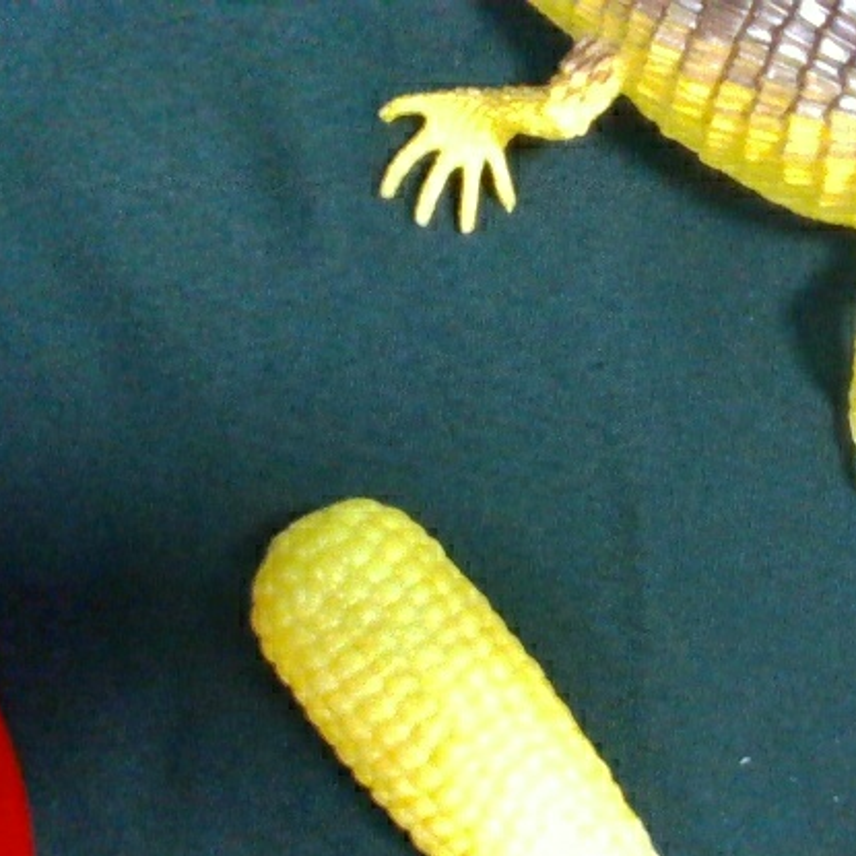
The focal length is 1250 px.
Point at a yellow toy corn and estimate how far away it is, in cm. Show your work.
Location: (461, 729)
Edge pixels: (384, 808), (548, 679)
Size in pixels = sqrt((548 - 384)**2 + (808 - 679)**2) = 209 px
Real size ~ 3.4 cm
Distance from the camera = focal length * real size / size in pixels = 1250 * 3.4 / 209 = 20.3 cm
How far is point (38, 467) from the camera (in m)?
0.228
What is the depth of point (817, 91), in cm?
19.7
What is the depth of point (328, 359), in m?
0.228
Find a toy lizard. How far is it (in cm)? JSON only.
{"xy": [852, 104], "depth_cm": 19.6}
